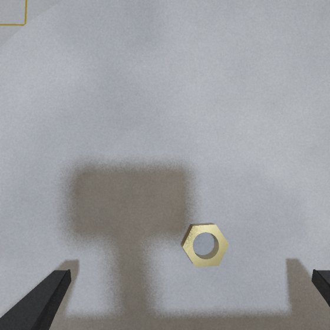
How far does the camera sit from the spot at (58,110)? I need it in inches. Roughly 4.7 inches.
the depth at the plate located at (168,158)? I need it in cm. Roughly 12.8 centimetres.
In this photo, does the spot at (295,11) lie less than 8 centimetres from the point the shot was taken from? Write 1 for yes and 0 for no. 0
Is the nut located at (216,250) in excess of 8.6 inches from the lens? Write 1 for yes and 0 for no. 0
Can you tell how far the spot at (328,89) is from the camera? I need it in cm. Roughly 13.0 centimetres.
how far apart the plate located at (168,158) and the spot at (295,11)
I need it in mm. Roughly 82 millimetres.
